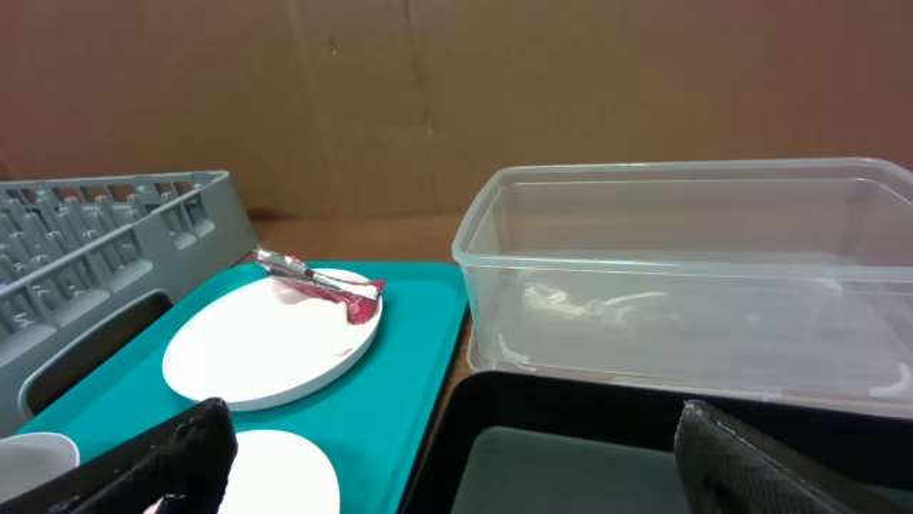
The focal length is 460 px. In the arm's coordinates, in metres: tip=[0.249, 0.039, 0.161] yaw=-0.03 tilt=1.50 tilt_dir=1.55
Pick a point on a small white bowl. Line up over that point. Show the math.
Small white bowl: at (39, 456)
Going straight down, the gripper lands: below the image
Offset right in the image ≈ -0.275 m
Offset up in the image ≈ 0.123 m
Image right, in the arm's axes = (cos(yaw), sin(yaw)) = (cos(-0.03), sin(-0.03)) = (1.000, -0.030)
Image up, in the arm's axes = (-sin(yaw), cos(yaw)) = (0.030, 1.000)
Move = offset right × image right + offset up × image up = -0.275 × (1.000, -0.030) + 0.123 × (0.030, 1.000) = (-0.271, 0.131) m
Goal = tip + move = (0.249, 0.039) + (-0.271, 0.131) = (-0.022, 0.170) m
Distance to move = √((-0.271)² + 0.131²) = 0.301 m
Lined up to begin with (within 0.02 m)? 0.301 ≥ 0.02, so no
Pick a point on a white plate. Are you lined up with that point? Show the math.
White plate: at (267, 344)
Going straight down, the gripper lands: below the image
Offset right in the image ≈ -0.188 m
Offset up in the image ≈ 0.257 m
Image right, in the arm's axes = (cos(yaw), sin(yaw)) = (cos(-0.03), sin(-0.03)) = (1.000, -0.030)
Image up, in the arm's axes = (-sin(yaw), cos(yaw)) = (0.030, 1.000)
Move = offset right × image right + offset up × image up = -0.188 × (1.000, -0.030) + 0.257 × (0.030, 1.000) = (-0.180, 0.263) m
Goal = tip + move = (0.249, 0.039) + (-0.180, 0.263) = (0.069, 0.302) m
Distance to move = √((-0.180)² + 0.263²) = 0.319 m
Lined up (within 0.02 m)? 0.319 ≥ 0.02, so no
